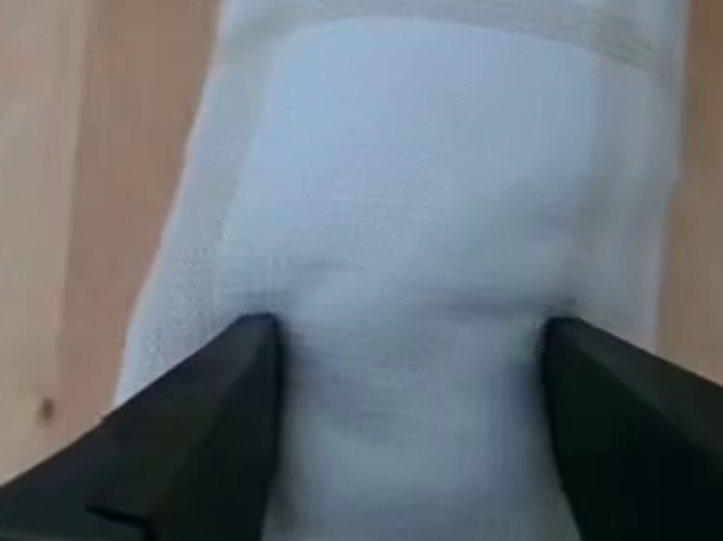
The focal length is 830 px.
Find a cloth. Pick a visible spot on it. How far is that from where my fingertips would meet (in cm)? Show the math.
Where the fingertips would meet: pixel (414, 369), depth ~ 11.0 cm
Cloth: pixel (429, 167), depth ~ 11.3 cm
Forward = object depth - fingertip depth = 11.3 - 11.0 = 0.3 cm
Right of the fingertips ~ 0.2 cm
Down from the fingertips ~ -2.7 cm
Total distance = sqrt(forward**2 + right**2 + down**2) = sqrt(0.3**2 + 0.2**2 + (-2.7)**2) = 2.7 cm
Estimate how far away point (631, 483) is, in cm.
8.3
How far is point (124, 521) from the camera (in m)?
0.059
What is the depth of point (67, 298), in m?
0.161
